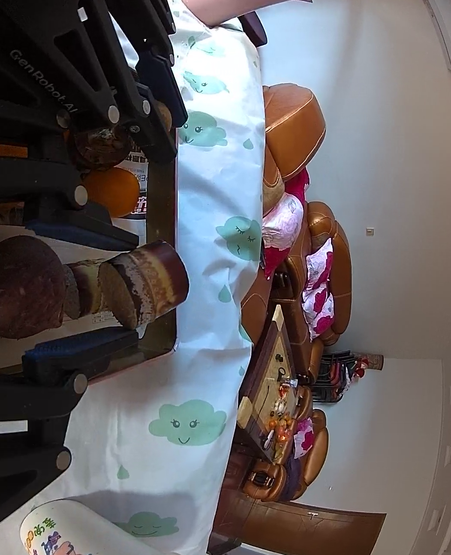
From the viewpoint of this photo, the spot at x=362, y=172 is 7.0 ft away.
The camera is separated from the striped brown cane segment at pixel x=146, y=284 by 0.3 ft.
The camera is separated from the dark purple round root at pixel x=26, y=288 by 0.3 ft.
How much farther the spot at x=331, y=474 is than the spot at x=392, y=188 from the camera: 2.4 ft.
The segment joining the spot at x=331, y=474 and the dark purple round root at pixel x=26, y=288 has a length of 14.1 ft.
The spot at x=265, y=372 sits 4.7 ft from the camera.
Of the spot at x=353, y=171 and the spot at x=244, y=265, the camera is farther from the spot at x=353, y=171.
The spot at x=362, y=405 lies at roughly 11.2 ft from the camera.
